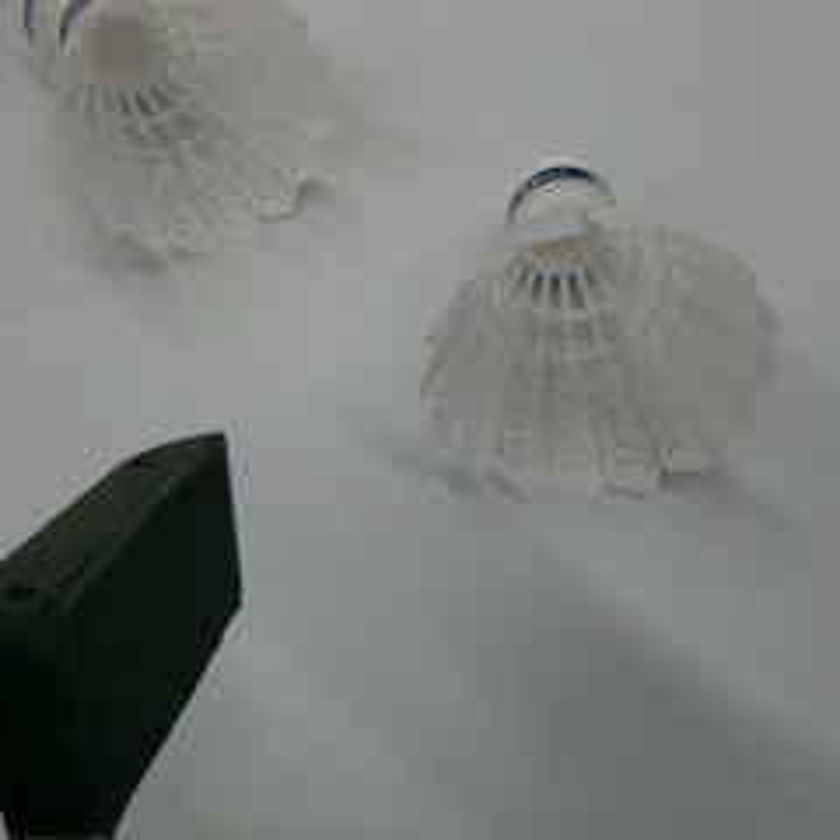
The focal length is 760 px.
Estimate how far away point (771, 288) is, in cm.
19.2
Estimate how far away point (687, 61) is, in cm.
24.0
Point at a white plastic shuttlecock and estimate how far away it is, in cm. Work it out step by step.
Pixel: (239, 131)
Edge pixels: (57, 127), (327, 127)
Apparent span = 327 - 57 = 270 px
Physical span ≈ 7.4 cm
Distance from the camera = focal length * physical span / apparent span = 760 * 7.4 / 270 = 20.8 cm
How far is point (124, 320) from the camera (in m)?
0.18
